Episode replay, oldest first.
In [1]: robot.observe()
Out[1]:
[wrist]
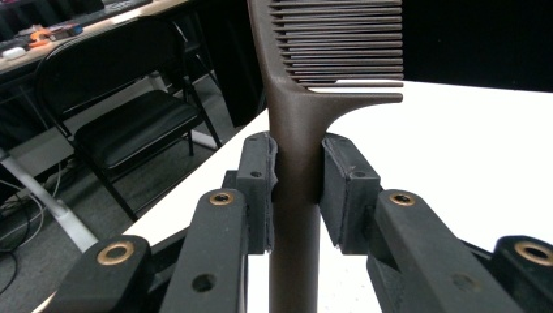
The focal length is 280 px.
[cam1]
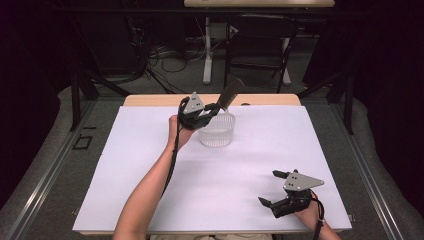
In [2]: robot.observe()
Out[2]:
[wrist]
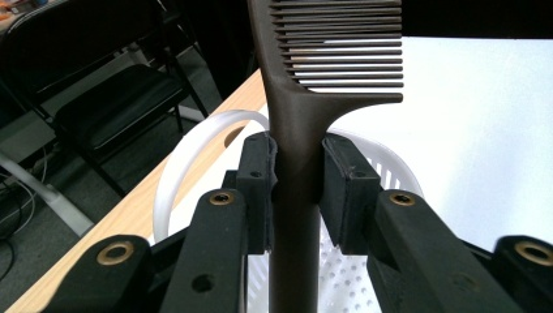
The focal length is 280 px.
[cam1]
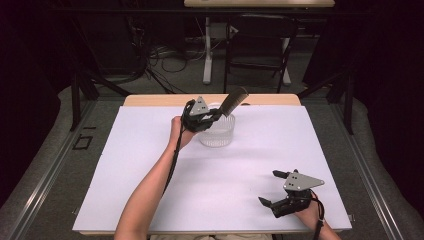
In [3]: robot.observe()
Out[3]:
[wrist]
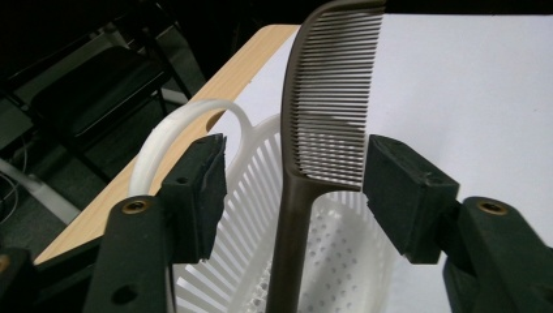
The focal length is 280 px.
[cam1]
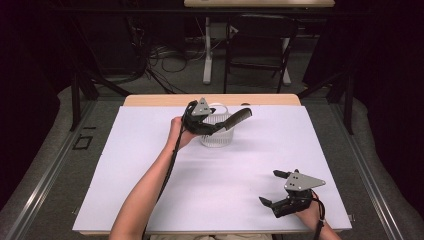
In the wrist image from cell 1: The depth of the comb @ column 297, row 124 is 3.8 in.
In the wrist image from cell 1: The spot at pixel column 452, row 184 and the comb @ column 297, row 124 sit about 10.0 in from each other.
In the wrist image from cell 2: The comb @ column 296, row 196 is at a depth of 3.9 in.
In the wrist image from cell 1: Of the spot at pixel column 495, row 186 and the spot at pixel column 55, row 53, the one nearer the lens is the spot at pixel column 495, row 186.
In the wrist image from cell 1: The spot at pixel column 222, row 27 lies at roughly 45.0 in from the camera.
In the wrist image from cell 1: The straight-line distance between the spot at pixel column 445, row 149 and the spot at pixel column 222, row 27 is 41.4 in.
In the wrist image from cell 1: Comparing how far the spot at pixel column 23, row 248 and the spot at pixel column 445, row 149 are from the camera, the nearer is the spot at pixel column 445, row 149.
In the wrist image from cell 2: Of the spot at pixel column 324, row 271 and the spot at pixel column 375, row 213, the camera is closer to the spot at pixel column 375, row 213.
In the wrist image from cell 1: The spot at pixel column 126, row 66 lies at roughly 32.9 in from the camera.
